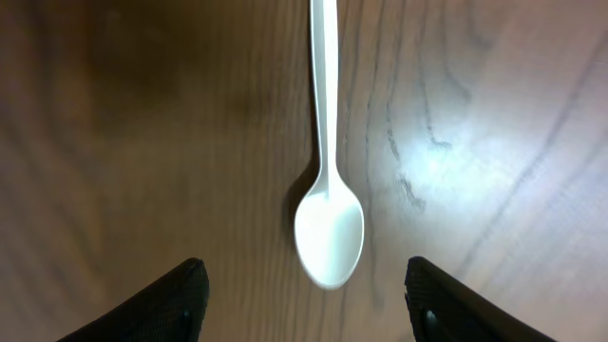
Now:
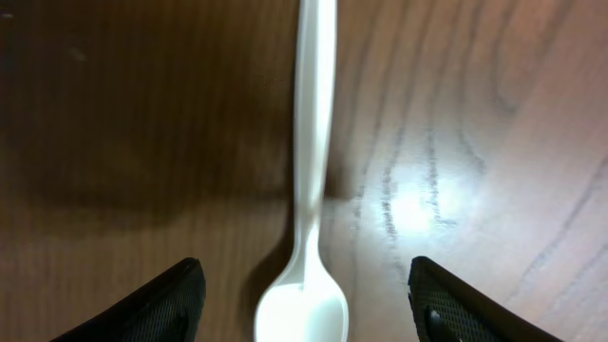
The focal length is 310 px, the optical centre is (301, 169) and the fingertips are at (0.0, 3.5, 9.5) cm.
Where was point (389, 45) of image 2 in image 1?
[380, 2]
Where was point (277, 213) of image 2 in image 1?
[305, 141]
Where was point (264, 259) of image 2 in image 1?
[298, 179]
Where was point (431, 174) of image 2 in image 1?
[424, 103]
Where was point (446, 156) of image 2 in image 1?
[435, 87]
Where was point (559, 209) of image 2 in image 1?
[539, 129]
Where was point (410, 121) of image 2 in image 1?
[402, 61]
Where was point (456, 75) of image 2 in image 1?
[437, 20]
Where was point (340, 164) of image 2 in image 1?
[349, 101]
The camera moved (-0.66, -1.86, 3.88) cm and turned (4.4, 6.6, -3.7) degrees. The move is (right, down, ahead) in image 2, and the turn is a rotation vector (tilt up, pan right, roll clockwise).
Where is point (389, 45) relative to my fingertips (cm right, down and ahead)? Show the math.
Same point in image 1: (380, 2)
Lens distortion: small
Corrected for the turn = (380, 2) rotated by (-4.4, -6.6, 3.7) degrees = (350, 39)
Parallax in x = 350 - 389 = -39 px
Pixels from centre = 350 - 301 = 49 px
Depth = (focal length · move right - pixels from centre · move ahead) / parallax = (310 · (-0.66) - 49 · 3.88) / (-39) = (-204.6 - 190.12) / (-39) = -394.72 / (-39) = 10.1 cm
Right of the camera = (x - centre x) · depth / focal length = (389 - 301) · 10.1 / 310 = 2.9 cm
Down from the camera = (y - centre y) · depth / focal length = (45 - 169) · 10.1 / 310 = -4.0 cm
From the fingertips = (right, down, depth) - fingertips = (2.9, -4.0, 10.1) - (0.0, 3.5, 9.5) = (2.9, -7.5, 0.6) cm
Would closing now pinch that exact spot? no
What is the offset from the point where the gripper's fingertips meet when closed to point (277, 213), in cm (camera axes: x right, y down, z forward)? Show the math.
Same point in image 1: (305, 141)
Lens distortion: small
Corrected for the turn = (305, 141) rotated by (-4.4, -6.6, 3.7) degrees = (270, 164)
Parallax in y = 164 - 213 = -49 px
Pixels from centre = 164 - 169 = -5 px
Depth = (focal length · move down - pixels from centre · move ahead) / parallax = (310 · (-1.86) - (-5) · 3.88) / (-49) = (-576.6 - (-19.4)) / (-49) = -557.2 / (-49) = 11.4 cm
Right of the camera = (x - centre x) · depth / focal length = (277 - 301) · 11.4 / 310 = -0.9 cm
Down from the camera = (y - centre y) · depth / focal length = (213 - 169) · 11.4 / 310 = 1.6 cm
From the fingertips = (right, down, depth) - fingertips = (-0.9, 1.6, 11.4) - (0.0, 3.5, 9.5) = (-0.9, -1.9, 1.9) cm
Would closing now pinch that exact spot? no
